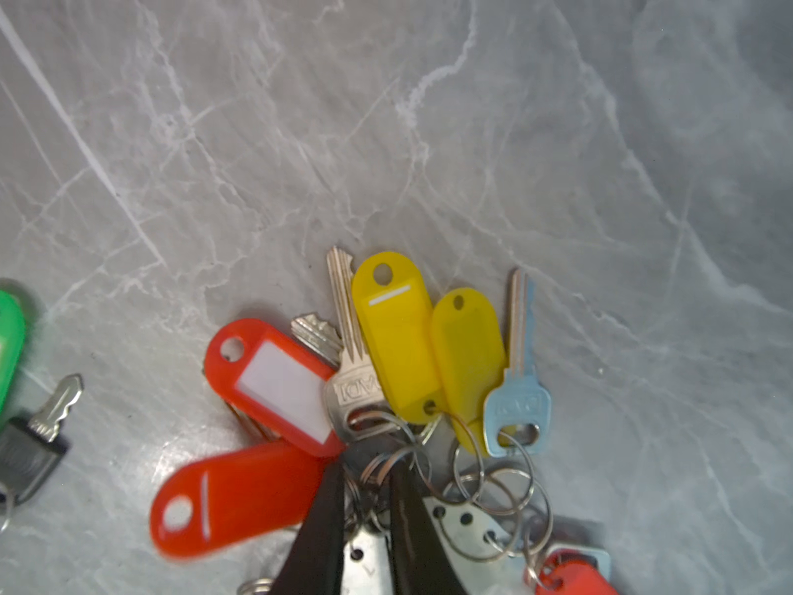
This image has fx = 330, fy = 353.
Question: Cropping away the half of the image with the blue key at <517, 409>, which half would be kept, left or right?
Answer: Left

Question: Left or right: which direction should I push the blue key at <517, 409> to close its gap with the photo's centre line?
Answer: Left

